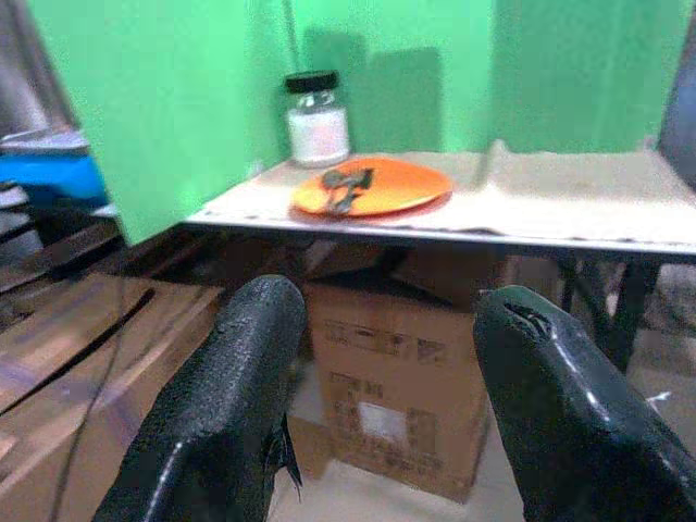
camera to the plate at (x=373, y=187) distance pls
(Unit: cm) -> I'd estimate 64.2 centimeters.
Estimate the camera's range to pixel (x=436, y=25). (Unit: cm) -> Its depth is about 70.3 centimeters.
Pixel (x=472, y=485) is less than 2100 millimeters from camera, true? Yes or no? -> yes
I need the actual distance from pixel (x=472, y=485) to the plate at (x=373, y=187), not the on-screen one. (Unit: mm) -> ~639 millimeters
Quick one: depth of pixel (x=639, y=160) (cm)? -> Roughly 64.1 centimeters from the viewpoint.
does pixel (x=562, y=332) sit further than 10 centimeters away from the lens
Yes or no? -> no
